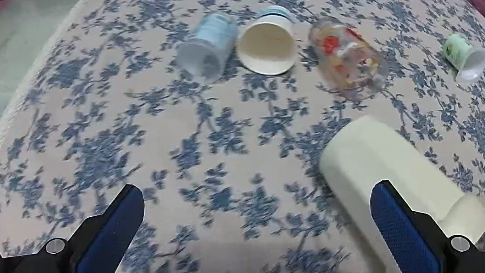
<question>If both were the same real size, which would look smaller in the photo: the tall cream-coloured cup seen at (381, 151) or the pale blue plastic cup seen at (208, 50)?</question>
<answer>the pale blue plastic cup</answer>
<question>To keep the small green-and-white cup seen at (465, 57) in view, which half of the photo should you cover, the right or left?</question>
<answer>left</answer>
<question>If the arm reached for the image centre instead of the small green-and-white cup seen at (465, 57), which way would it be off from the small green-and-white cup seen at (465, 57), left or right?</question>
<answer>left</answer>
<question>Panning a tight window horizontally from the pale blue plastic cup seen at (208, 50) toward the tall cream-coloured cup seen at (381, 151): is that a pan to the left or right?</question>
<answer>right</answer>
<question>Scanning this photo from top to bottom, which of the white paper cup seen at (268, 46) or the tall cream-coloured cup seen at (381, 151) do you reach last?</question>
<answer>the tall cream-coloured cup</answer>
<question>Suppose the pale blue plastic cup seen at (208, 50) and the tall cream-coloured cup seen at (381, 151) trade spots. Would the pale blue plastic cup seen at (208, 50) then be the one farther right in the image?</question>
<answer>yes</answer>
